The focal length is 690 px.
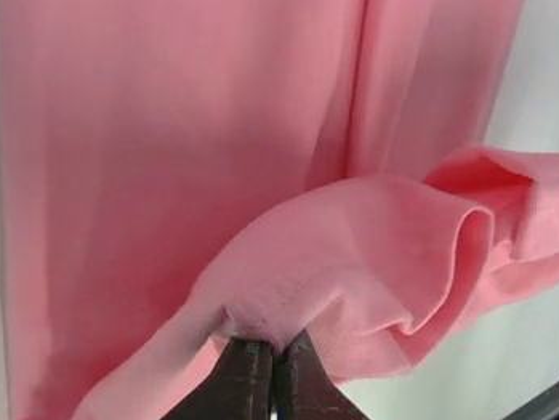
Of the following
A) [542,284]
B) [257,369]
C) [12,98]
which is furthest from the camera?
[542,284]

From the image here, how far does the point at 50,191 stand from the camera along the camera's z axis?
7.16 inches

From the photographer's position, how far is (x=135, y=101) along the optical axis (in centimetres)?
18.8

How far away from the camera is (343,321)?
14.7cm

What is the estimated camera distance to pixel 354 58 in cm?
23.8

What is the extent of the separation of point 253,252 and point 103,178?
5.7cm

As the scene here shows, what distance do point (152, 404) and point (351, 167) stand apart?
0.423 ft

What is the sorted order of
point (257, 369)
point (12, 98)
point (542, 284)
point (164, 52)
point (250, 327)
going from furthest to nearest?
1. point (542, 284)
2. point (164, 52)
3. point (12, 98)
4. point (250, 327)
5. point (257, 369)

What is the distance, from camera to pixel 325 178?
0.823 feet

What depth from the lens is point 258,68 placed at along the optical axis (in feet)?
0.694

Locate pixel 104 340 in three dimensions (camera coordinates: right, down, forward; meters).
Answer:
(-0.054, 0.041, 0.211)

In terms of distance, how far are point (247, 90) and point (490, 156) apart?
0.253ft

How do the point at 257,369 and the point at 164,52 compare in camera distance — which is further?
the point at 164,52

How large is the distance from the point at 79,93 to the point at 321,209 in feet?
0.222

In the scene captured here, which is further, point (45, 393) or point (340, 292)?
point (45, 393)

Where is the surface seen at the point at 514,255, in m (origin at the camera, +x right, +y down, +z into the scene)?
(0.069, 0.014, 0.204)

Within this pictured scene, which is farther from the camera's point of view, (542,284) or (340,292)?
(542,284)

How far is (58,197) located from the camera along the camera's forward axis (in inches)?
7.23

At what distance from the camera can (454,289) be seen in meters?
0.185

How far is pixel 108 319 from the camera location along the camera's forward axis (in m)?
0.209

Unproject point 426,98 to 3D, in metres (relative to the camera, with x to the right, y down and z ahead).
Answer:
(0.058, -0.043, 0.276)

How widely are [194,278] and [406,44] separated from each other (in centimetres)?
11.4
